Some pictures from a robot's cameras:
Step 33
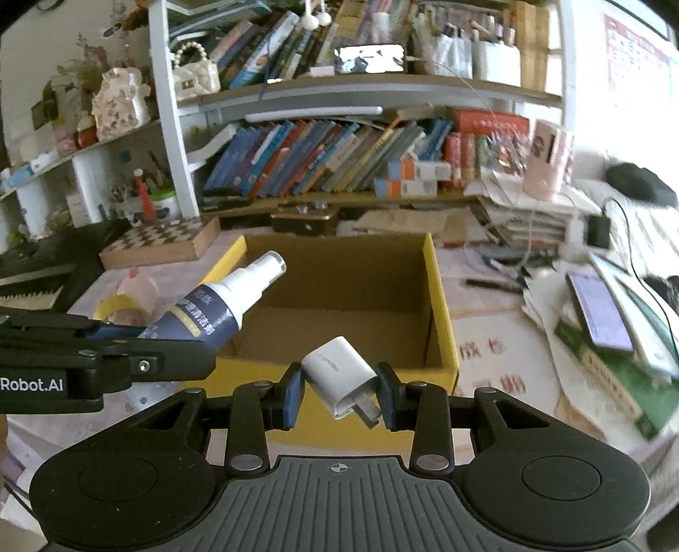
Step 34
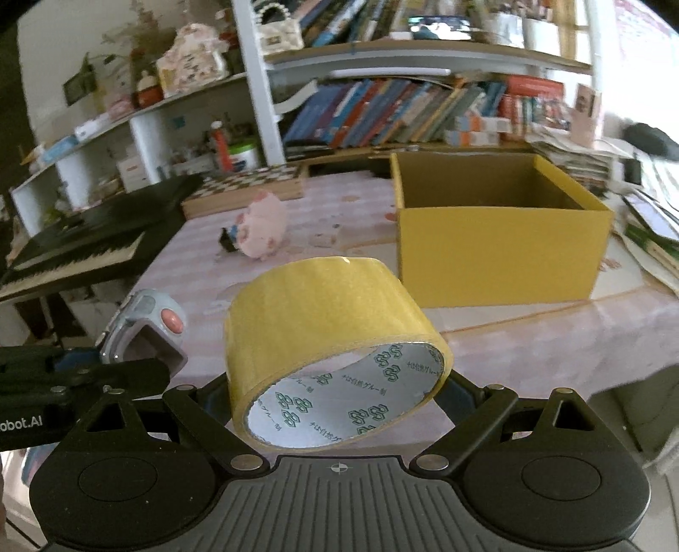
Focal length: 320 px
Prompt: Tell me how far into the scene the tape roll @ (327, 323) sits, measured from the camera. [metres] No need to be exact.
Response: 0.09 m

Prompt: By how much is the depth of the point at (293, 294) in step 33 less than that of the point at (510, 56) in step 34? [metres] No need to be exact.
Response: 0.14 m

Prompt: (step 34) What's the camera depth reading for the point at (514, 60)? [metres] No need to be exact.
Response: 0.62 m

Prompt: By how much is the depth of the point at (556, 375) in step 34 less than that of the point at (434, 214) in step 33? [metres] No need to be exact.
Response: 0.43 m

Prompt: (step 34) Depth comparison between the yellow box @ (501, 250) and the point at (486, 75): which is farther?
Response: the point at (486, 75)

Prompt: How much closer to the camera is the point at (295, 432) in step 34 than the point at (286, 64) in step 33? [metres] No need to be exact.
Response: 0.46 m

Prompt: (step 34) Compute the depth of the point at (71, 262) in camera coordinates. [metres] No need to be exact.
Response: 0.62 m

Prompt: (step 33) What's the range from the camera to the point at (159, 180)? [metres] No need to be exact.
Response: 0.81 m

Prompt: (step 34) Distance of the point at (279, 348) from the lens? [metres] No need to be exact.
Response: 0.08 m

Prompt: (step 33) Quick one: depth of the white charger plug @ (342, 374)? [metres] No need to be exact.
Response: 0.13 m

